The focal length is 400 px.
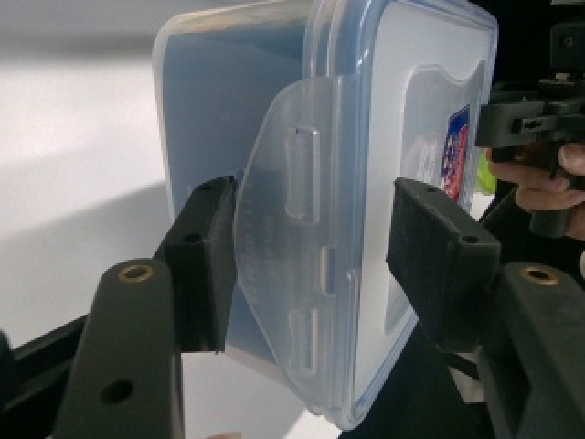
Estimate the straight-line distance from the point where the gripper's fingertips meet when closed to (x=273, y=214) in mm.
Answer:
16

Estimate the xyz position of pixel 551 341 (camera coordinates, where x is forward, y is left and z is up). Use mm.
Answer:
(59, -39, -18)

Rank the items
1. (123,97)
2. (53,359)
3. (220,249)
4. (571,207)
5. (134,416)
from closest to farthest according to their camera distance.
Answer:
1. (134,416)
2. (53,359)
3. (220,249)
4. (123,97)
5. (571,207)

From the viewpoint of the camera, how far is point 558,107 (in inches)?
8.88

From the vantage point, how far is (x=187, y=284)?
0.267ft

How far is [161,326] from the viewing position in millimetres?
61

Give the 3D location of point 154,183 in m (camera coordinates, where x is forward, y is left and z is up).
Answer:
(0.185, 0.065, 0.017)

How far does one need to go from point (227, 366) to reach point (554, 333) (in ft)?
0.465

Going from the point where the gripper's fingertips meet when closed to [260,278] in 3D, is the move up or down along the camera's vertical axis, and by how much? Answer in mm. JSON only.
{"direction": "down", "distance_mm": 24}

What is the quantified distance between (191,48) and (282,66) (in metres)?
0.036

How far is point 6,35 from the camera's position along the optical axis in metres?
0.162

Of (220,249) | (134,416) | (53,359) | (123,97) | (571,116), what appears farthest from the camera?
(571,116)

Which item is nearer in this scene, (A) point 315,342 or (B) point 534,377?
(B) point 534,377

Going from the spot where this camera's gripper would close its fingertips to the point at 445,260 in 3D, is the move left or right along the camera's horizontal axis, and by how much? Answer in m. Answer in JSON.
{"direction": "right", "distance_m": 0.028}

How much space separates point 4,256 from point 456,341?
14.2 centimetres

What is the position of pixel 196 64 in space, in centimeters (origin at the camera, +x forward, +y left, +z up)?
(12.4, 3.0, 4.8)

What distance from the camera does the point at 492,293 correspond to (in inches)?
3.09

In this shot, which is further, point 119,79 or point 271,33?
point 119,79

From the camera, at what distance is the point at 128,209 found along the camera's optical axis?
0.561ft

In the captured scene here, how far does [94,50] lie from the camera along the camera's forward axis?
189mm

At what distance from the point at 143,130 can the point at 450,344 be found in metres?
0.165

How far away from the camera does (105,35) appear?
19.7 cm

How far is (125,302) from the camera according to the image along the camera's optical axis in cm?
6.6

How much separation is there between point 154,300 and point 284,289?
0.065 meters

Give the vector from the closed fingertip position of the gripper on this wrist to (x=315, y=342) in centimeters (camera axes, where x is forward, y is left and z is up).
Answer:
(2.0, -0.4, -4.4)

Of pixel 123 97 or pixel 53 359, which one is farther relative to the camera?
pixel 123 97

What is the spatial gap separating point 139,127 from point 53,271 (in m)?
0.081
